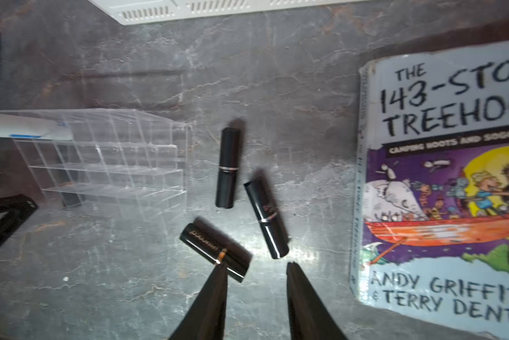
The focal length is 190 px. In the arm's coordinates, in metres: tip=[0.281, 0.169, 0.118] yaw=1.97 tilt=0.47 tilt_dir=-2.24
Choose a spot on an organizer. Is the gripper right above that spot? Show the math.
Organizer: pixel (113, 172)
Spot straight below the gripper: (277, 216)
Error right in the picture ≈ -0.206 m
Error up in the picture ≈ 0.033 m
Picture right, in the arm's axes = (cos(yaw), sin(yaw)) = (cos(1.97), sin(1.97)) = (-0.389, 0.921)
Picture up, in the arm's axes = (-sin(yaw), cos(yaw)) = (-0.921, -0.389)
Move = error right · picture right + error up · picture up = -0.206 · (-0.389, 0.921) + 0.033 · (-0.921, -0.389) = (0.050, -0.203) m
Target = tip + move = (0.281, 0.169) + (0.050, -0.203) = (0.331, -0.034) m
Length of the move = √(0.050² + (-0.203)²) = 0.209 m
Lined up (within 0.02 m)? 0.209 ≥ 0.02, so no
